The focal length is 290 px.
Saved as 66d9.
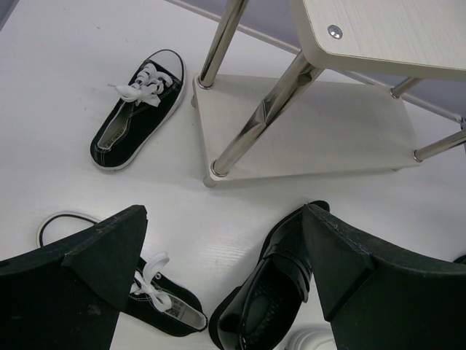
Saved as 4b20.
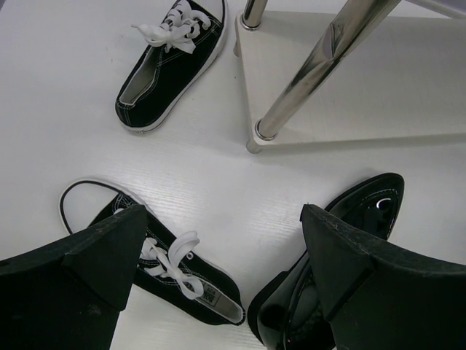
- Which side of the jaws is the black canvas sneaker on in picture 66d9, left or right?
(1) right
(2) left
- (2) left
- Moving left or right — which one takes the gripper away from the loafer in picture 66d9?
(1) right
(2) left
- (2) left
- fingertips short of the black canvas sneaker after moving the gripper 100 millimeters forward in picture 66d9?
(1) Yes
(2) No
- (1) Yes
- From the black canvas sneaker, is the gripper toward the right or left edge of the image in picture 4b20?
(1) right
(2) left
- (1) right
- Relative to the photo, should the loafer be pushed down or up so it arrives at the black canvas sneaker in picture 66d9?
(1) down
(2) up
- (2) up
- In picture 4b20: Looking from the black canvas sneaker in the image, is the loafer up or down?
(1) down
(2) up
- (1) down
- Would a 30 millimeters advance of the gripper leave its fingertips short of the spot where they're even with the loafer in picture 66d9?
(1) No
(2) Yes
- (1) No
